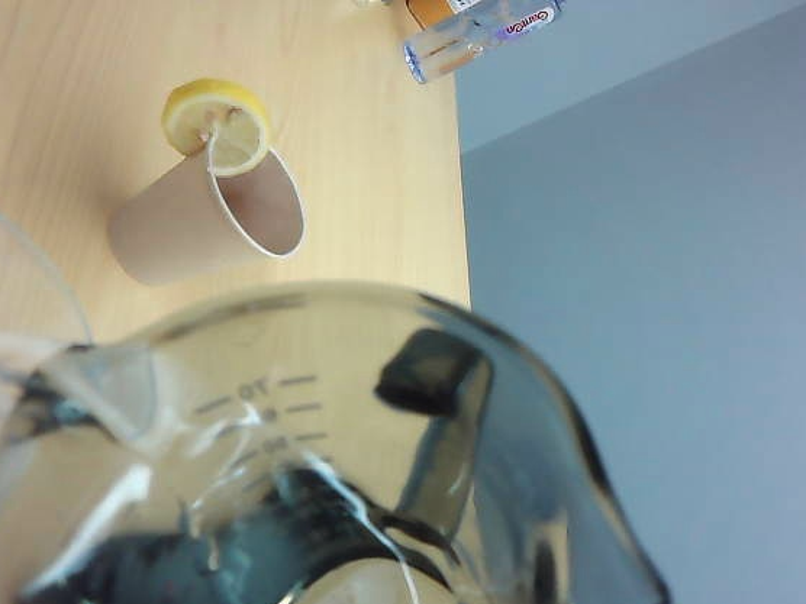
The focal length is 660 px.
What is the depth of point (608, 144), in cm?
244.3
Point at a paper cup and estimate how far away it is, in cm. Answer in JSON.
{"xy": [193, 223], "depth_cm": 35.0}
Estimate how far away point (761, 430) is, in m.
1.673
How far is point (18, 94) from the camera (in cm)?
35.9
